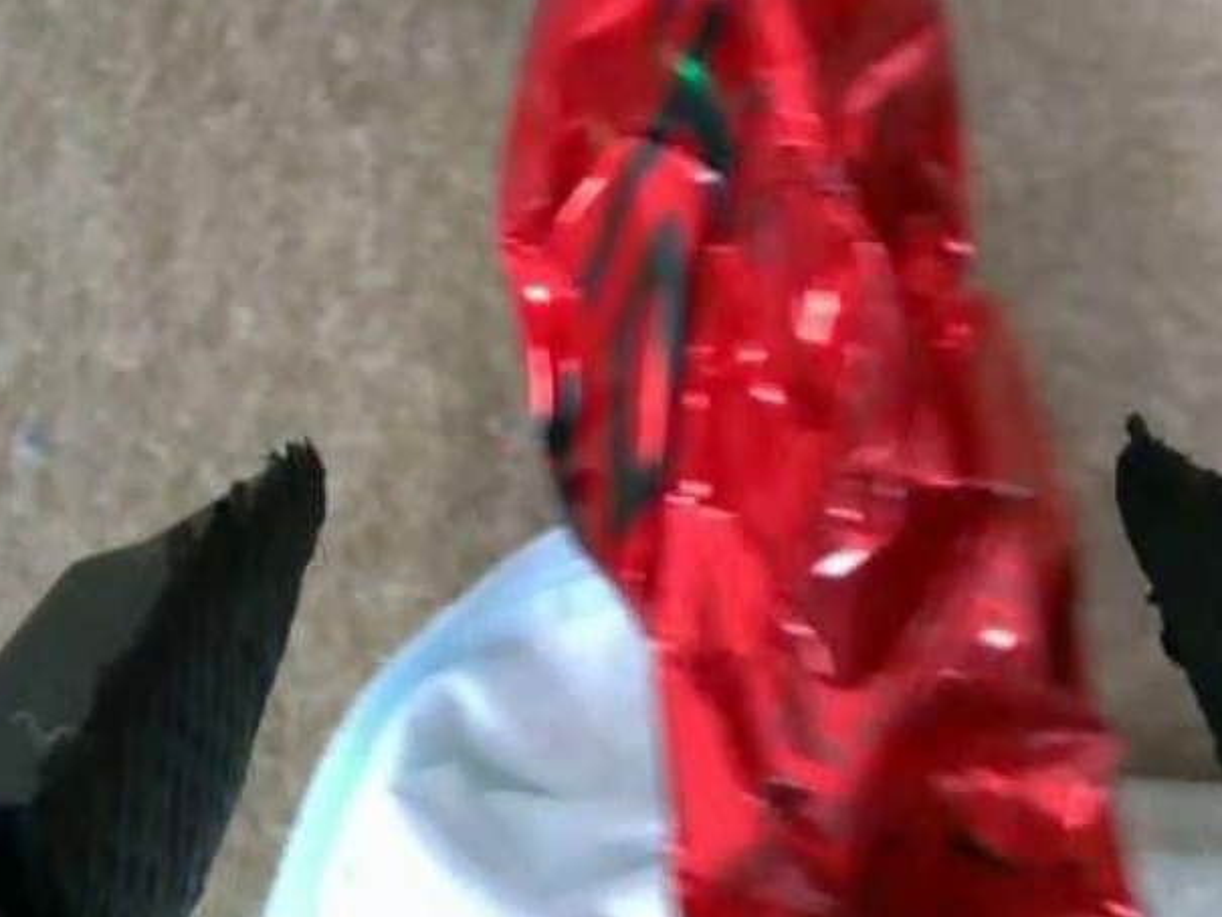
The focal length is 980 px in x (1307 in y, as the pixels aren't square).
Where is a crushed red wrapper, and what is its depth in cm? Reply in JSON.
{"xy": [784, 400], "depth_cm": 8.8}
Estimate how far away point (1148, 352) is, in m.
0.127
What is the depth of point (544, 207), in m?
0.110
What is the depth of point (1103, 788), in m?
0.083
